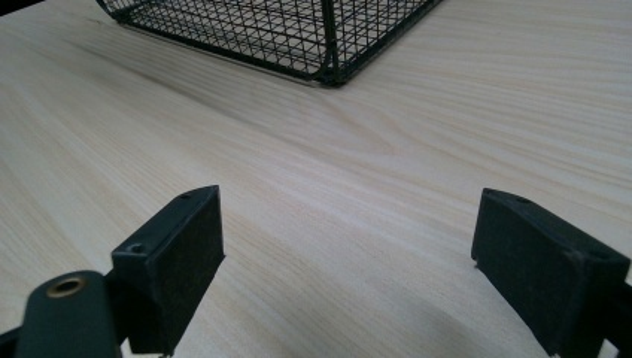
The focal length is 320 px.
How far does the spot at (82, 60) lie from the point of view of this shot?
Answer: About 12.0 inches from the camera.
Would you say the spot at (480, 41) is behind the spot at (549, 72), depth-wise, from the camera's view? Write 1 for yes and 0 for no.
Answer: 1
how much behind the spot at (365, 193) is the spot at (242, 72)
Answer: About 3.6 inches.
